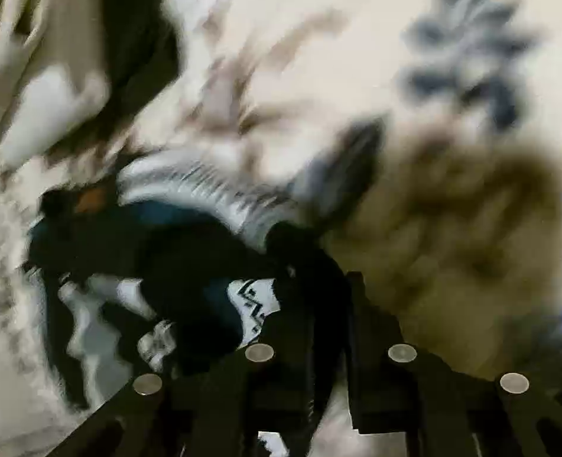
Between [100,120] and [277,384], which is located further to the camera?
[100,120]

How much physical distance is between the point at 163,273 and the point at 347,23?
0.499 ft

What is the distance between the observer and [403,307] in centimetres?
12.9

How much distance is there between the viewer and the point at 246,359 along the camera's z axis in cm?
8.2

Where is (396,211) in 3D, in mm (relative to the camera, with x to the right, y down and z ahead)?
(42, -6, 127)

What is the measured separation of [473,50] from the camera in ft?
0.33

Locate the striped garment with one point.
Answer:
[191,282]

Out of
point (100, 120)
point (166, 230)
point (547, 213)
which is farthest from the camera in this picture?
point (100, 120)

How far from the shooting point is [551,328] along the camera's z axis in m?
0.10

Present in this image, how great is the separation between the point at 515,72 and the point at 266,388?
4.76 inches

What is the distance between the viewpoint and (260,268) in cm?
15.3

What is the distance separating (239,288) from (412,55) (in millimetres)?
121

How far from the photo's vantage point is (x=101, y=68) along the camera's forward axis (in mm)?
224

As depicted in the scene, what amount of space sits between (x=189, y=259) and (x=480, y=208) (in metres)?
0.13

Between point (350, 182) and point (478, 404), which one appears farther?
point (350, 182)

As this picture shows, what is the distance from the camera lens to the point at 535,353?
99mm

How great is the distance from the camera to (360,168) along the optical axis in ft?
0.44

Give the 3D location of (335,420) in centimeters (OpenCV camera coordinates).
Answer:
(2.3, 9.1, 15.3)
